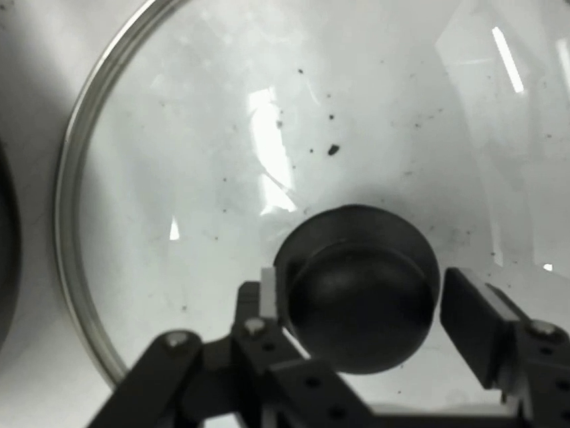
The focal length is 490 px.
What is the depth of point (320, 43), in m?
0.18
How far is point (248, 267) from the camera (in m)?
0.21
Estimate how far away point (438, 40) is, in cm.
17.8
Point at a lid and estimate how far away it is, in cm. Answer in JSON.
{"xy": [178, 148], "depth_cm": 19.9}
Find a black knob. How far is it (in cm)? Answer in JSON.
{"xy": [361, 322], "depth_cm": 15.4}
